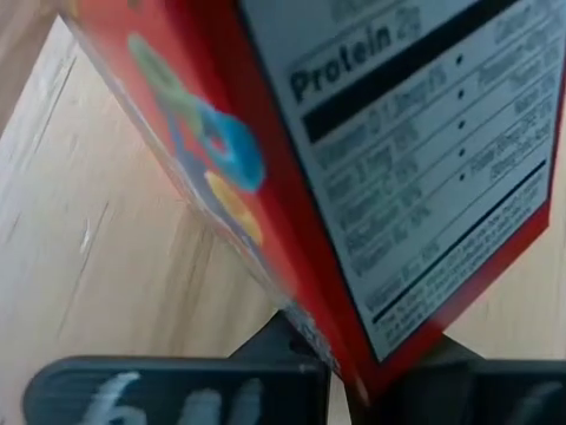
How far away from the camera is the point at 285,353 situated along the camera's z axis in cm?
5.9

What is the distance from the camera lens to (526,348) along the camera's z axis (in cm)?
11.0

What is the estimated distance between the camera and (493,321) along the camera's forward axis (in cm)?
11.0

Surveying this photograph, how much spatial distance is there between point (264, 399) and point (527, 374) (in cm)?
2.5

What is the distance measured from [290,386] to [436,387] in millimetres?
21

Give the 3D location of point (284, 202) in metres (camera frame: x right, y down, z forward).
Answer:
(0.000, -0.001, 0.040)

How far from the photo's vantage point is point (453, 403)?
4.0 cm

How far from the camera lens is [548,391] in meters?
0.035

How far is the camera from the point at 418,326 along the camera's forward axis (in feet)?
0.189

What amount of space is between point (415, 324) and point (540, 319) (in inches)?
3.26

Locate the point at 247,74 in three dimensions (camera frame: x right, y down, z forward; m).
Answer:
(-0.003, -0.012, 0.033)

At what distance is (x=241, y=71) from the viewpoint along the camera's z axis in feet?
0.108

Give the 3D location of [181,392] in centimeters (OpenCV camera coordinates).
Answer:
(-0.9, 1.7, 3.6)

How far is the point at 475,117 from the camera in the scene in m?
0.047

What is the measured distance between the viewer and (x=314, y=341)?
61mm

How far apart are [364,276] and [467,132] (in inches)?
0.88
